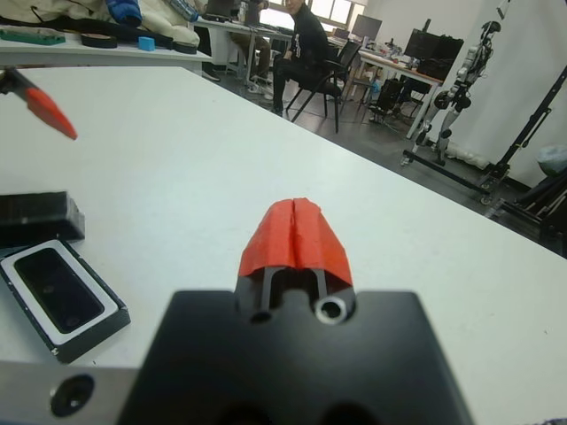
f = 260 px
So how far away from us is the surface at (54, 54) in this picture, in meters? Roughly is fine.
Its depth is about 0.83m.
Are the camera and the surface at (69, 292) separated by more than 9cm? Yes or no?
yes
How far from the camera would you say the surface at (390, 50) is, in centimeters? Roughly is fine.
Approximately 428cm.
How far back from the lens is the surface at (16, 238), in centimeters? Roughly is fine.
I'd say 23cm.
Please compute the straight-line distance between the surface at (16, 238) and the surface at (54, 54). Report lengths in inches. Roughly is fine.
I'd say 39in.
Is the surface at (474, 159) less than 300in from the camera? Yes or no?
yes
